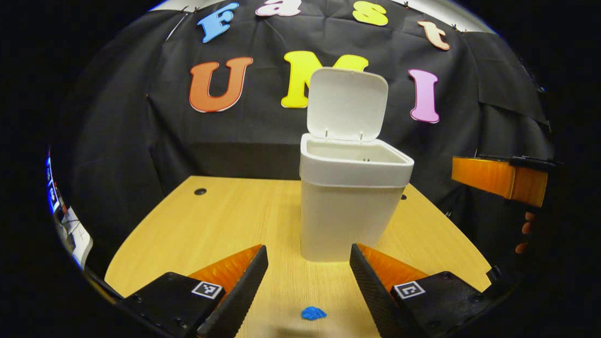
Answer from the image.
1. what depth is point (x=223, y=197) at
0.551 m
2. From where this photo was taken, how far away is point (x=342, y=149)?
0.397 m
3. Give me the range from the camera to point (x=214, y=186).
0.624 m
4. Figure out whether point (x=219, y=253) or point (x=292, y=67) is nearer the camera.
Point (x=219, y=253)
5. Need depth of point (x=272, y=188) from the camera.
0.640 m
